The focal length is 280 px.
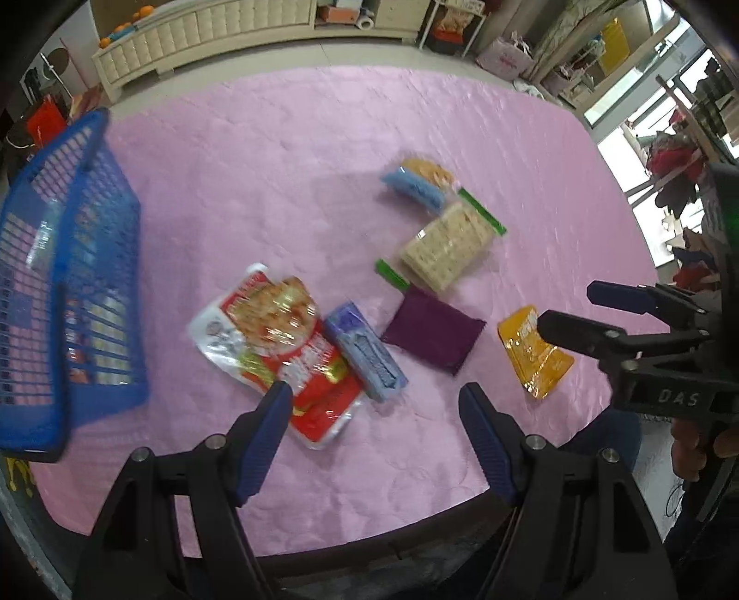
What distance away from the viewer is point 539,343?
240 millimetres

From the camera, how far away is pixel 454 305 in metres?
0.23

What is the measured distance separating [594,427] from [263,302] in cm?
36.7

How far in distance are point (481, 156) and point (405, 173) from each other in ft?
0.42

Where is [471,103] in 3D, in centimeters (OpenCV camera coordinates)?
(14.5, -30.7, 32.1)

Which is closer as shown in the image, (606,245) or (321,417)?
(321,417)

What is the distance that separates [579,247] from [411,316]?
265mm

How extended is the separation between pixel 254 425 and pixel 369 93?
376mm

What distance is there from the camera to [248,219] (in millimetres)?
217

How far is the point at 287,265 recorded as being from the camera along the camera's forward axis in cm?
21.4

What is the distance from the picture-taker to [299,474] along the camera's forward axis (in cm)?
17.7

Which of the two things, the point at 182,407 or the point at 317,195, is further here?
the point at 317,195

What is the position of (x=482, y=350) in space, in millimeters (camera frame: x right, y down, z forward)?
(93, 35, 229)

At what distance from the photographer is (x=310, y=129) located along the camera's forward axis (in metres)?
0.25

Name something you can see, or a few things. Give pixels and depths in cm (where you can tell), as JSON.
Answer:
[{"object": "blue basket", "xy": [99, 258]}, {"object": "orange packet", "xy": [536, 358], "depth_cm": 23.7}, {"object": "cracker pack", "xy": [446, 247], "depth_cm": 23.7}, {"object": "dark purple packet", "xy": [432, 330], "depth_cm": 21.3}, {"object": "bluish-purple bar packet", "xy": [365, 351], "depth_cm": 19.0}]

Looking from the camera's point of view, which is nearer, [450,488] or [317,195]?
[450,488]

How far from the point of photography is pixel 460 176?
0.895 feet

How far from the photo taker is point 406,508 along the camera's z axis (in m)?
0.18
